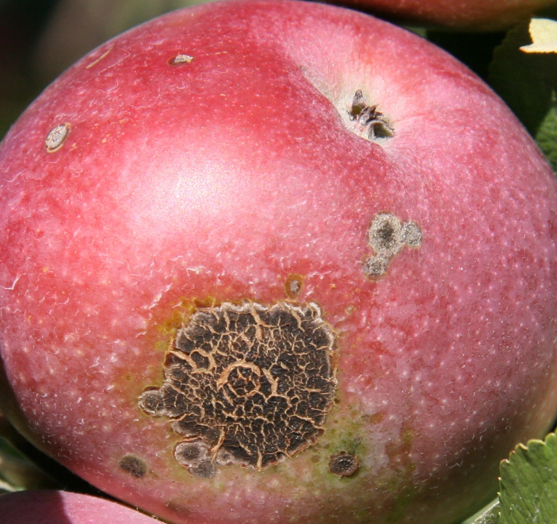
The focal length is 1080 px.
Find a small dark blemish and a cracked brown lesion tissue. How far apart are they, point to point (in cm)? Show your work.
Small dark blemish: pixel (195, 457), depth ~ 14.2 cm
Cracked brown lesion tissue: pixel (246, 385), depth ~ 13.8 cm
Gap across the image ~ 1.2 cm
Depth gap = 14.2 - 13.8 = 0.4 cm
Straight-line distance = sqrt(gap across the image**2 + depth gap**2) = sqrt(1.2**2 + 0.4**2) = 1.3 cm
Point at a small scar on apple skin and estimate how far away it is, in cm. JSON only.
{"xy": [388, 242], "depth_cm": 13.7}
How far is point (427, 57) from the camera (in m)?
0.160
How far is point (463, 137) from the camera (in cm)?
15.1
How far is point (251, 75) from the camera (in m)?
0.144
